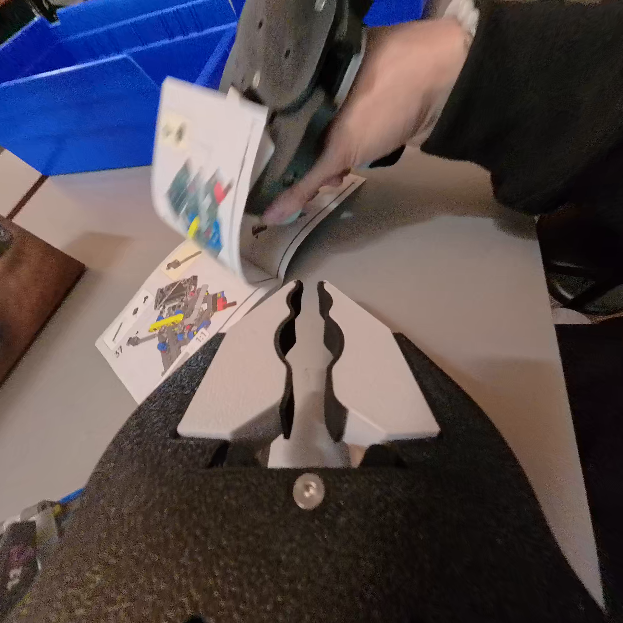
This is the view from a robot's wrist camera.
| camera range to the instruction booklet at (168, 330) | 0.212 meters |
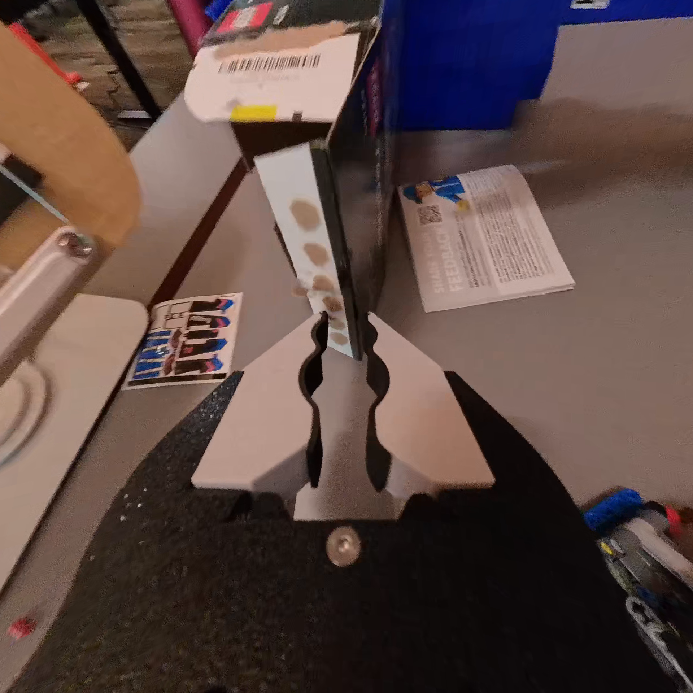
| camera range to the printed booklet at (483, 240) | 0.227 meters |
